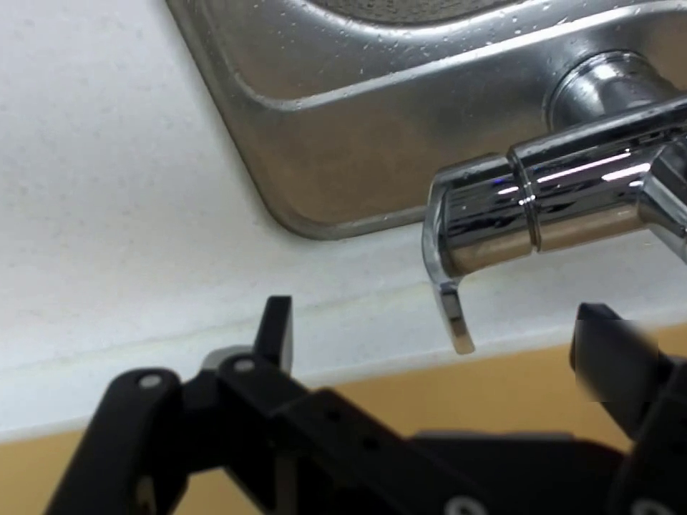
Tell me how far into the scene the surface at [45, 41] sits, measured from the camera. A rough figure will do. Answer: 235mm
How far off is the lever at [454, 315] from whoever took this picture? A rough figure will do. Answer: 238mm
Is the surface at [170, 385] nearer the camera than the surface at [139, 189] is? True or false? Answer: true
